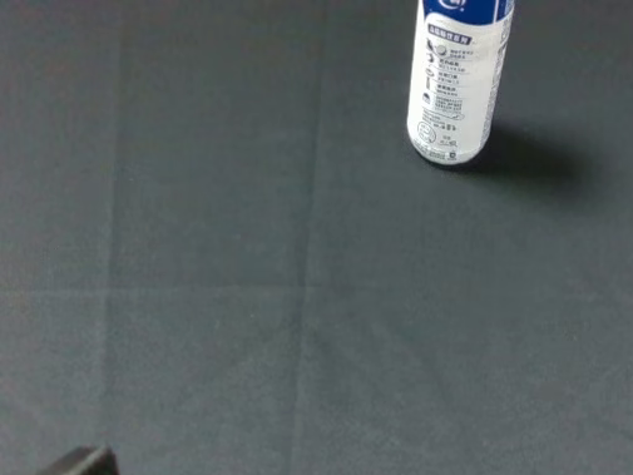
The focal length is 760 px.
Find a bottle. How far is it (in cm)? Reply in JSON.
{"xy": [460, 34], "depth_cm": 37.7}
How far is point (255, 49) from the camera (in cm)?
49.6
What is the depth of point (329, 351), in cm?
38.3
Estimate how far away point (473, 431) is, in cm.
36.5
